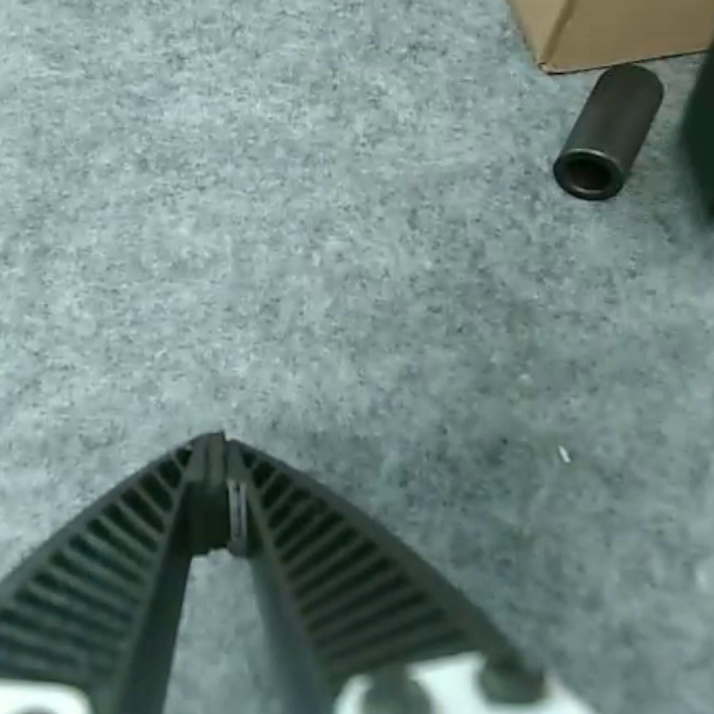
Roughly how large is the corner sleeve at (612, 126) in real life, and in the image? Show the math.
Real size ≈ 3.9 cm
Opposite edges: (577, 198), (642, 68)
Apparent size = sqrt((642 - 577)^2 + (198 - 68)^2) = 145 px
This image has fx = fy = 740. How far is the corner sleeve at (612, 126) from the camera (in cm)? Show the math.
Depth = focal length * real size / apparent size = 740 * 3.9 / 145 = 19.9 cm
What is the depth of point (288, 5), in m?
0.23
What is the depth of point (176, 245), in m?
0.20
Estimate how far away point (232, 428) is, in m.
0.17
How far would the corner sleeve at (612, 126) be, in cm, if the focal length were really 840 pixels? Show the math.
Depth = focal length * real size / apparent size = 840 * 3.9 / 145 = 22.6 cm
